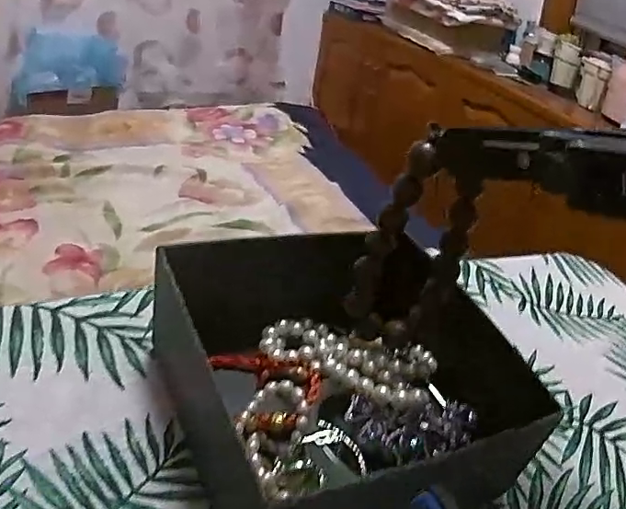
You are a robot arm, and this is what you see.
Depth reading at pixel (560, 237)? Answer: Approximately 1.38 m.
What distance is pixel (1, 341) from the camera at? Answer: The depth is 0.24 m.
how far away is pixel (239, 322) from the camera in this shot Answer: Around 0.26 m.
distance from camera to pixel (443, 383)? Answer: Pixel (443, 383) sits about 0.26 m away.
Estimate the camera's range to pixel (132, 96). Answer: Roughly 1.95 m from the viewpoint.
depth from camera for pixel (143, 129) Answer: Roughly 1.26 m from the viewpoint.
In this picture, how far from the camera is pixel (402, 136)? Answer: It's 1.89 m away.
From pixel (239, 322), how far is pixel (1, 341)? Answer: Approximately 0.12 m.
